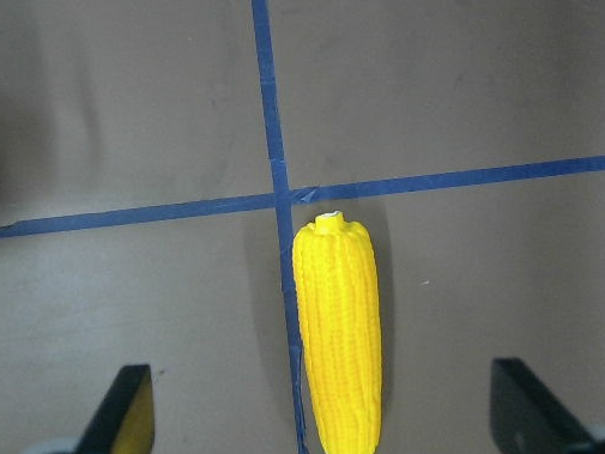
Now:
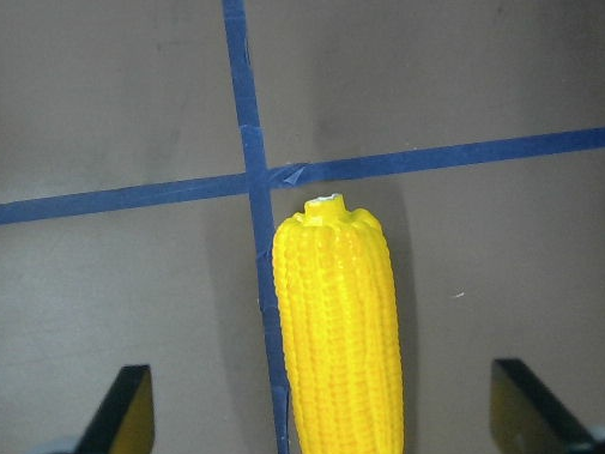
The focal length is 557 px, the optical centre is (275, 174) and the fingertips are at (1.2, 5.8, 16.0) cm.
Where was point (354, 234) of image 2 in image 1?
[349, 240]
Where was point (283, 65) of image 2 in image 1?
[302, 116]
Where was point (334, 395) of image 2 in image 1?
[334, 350]
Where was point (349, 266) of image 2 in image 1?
[345, 262]
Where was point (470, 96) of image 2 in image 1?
[436, 140]
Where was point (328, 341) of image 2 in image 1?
[330, 313]
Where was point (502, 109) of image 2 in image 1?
[459, 150]
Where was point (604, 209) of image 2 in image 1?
[531, 223]
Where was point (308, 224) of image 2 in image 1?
[317, 232]
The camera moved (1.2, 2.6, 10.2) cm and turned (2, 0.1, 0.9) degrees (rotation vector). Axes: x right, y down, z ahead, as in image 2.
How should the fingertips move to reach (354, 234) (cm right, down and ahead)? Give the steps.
Same point in image 1: (349, 240)
Lens distortion: small
Corrected for the turn = (349, 240) rotated by (-2, -0.1, -0.9) degrees = (350, 259)
Disparity in y = 259 − 234 = 25 px
Pixels from centre = 259 − 174 = 85 px
Depth = (focal length × move down − pixels from centre × move ahead) / disparity = (557 × 2.6 − 85 × 10.2) / 25 = (1448.2 − 867) / 25 = 581.2 / 25 = 23.2 cm
Right of the camera = (x − centre x) × depth / focal length = (354 − 275) × 23.2 / 557 = 3.3 cm
Down from the camera = (y − centre y) × depth / focal length = (234 − 174) × 23.2 / 557 = 2.5 cm
Offset = (right, down, depth) − fingertips = (3.3, 2.5, 23.2) − (1.2, 5.8, 16.0) = (2.1, -3.3, 7.2) cm
Between the fingers? no
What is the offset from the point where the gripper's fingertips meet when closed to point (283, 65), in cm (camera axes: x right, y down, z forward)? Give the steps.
Same point in image 1: (302, 116)
Lens distortion: small
Corrected for the turn = (302, 116) rotated by (-2, -0.1, -0.9) degrees = (300, 135)
Disparity in y = 135 − 65 = 70 px
Pixels from centre = 135 − 174 = -39 px
Depth = (focal length × move down − pixels from centre × move ahead) / disparity = (557 × 2.6 − (-39) × 10.2) / 70 = (1448.2 − (-397.8)) / 70 = 1846 / 70 = 26.4 cm
Right of the camera = (x − centre x) × depth / focal length = (283 − 275) × 26.4 / 557 = 0.4 cm
Down from the camera = (y − centre y) × depth / focal length = (65 − 174) × 26.4 / 557 = -5.2 cm
Offset = (right, down, depth) − fingertips = (0.4, -5.2, 26.4) − (1.2, 5.8, 16.0) = (-0.8, -11.0, 10.4) cm
Between the fingers? no
